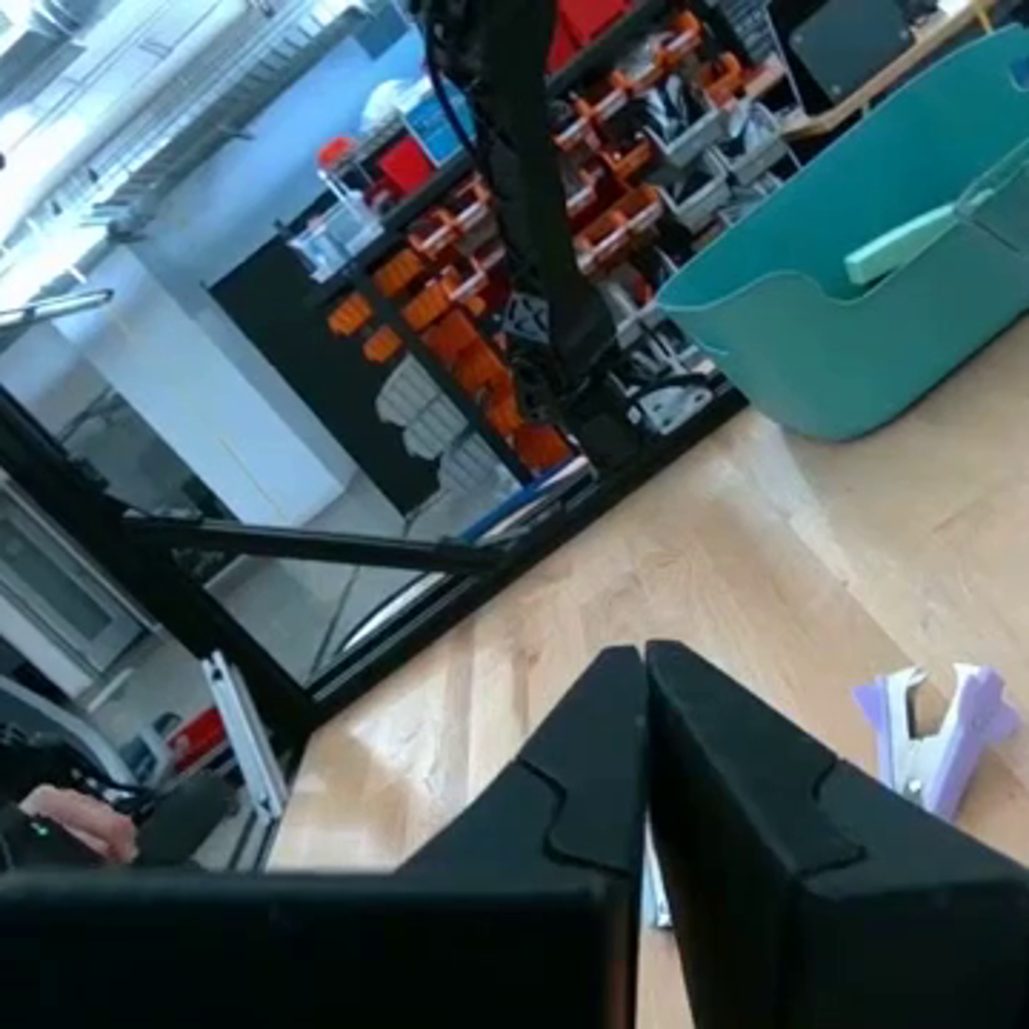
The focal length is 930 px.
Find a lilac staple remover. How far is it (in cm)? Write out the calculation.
Position in the image: (927, 761)
Edges: (877, 759), (1020, 717)
Apparent span = sqrt((1020 - 877)^2 + (759 - 717)^2) = 149 px
Real span ≈ 4.8 cm
Depth = focal length * real span / apparent span = 930 * 4.8 / 149 = 30.0 cm
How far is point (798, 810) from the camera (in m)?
0.066
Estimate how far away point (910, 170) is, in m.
0.647
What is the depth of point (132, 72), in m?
4.097
